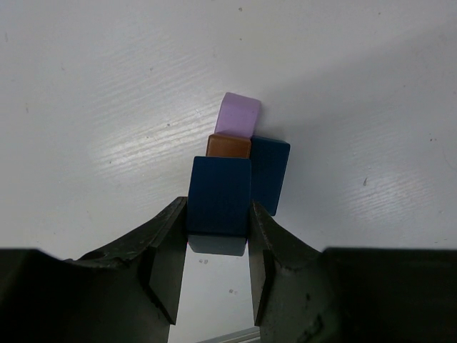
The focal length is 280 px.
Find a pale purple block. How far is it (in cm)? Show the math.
Position in the image: (238, 113)
Edge pixels: (219, 111), (256, 121)
Apparent span = sqrt((256 - 219)**2 + (121 - 111)**2) = 38 px
Actual span ~ 2.9 cm
Distance from the camera = focal length * actual span / apparent span = 280 * 2.9 / 38 = 21.4 cm
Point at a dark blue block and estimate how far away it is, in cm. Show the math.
Position in the image: (219, 189)
Edge pixels: (216, 234), (221, 158)
Apparent span = sqrt((221 - 216)**2 + (234 - 158)**2) = 76 px
Actual span ~ 3.8 cm
Distance from the camera = focal length * actual span / apparent span = 280 * 3.8 / 76 = 14.0 cm
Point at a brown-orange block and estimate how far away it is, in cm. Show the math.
Position in the image: (223, 146)
Edge pixels: (207, 144), (250, 147)
Apparent span = sqrt((250 - 207)**2 + (147 - 144)**2) = 43 px
Actual span ~ 2.9 cm
Distance from the camera = focal length * actual span / apparent span = 280 * 2.9 / 43 = 18.9 cm
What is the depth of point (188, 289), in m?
0.275
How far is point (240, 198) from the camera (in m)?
0.131
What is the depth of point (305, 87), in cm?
23.3
